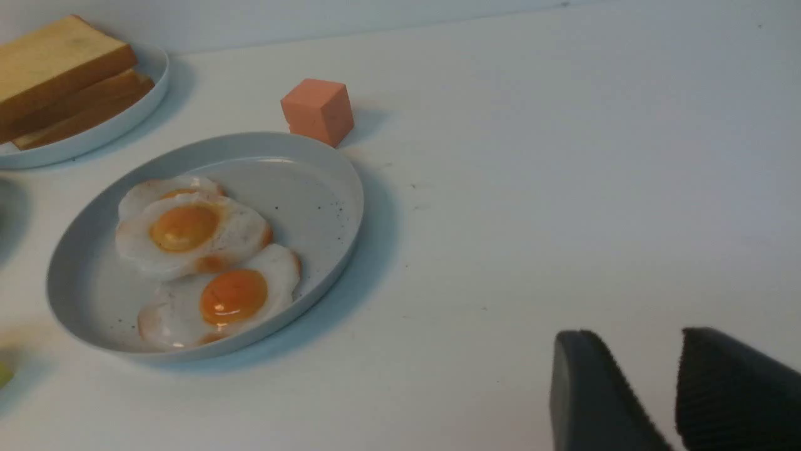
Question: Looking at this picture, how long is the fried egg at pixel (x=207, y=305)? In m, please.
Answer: 0.094 meters.

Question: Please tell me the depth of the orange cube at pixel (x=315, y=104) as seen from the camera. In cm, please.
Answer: 42.7 centimeters.

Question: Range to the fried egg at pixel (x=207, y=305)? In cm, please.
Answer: 31.7 centimeters.

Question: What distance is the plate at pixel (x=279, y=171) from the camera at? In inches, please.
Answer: 16.5 inches.

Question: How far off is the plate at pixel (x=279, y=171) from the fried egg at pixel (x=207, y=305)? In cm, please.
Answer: 13.4 centimeters.

